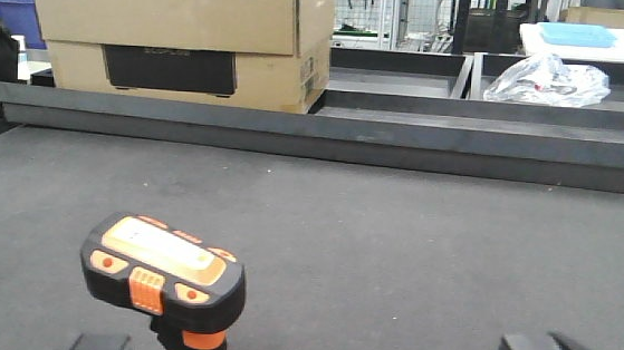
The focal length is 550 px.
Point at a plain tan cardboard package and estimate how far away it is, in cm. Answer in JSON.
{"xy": [270, 18], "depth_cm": 86.5}
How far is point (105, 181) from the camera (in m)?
0.848
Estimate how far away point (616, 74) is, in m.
1.601
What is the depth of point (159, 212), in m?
0.761
